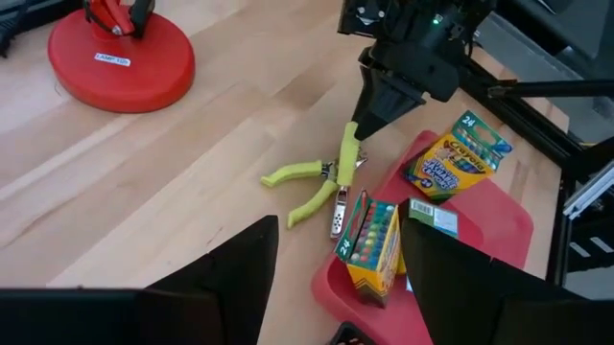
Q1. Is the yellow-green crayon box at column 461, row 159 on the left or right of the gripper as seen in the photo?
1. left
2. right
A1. 2.

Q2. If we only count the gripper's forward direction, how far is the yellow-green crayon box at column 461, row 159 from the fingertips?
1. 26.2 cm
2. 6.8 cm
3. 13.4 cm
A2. 1.

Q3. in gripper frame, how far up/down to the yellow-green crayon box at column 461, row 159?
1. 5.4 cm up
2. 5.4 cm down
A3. 2.

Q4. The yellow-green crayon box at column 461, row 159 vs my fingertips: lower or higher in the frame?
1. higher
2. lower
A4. 1.

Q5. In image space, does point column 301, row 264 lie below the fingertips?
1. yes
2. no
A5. 1.

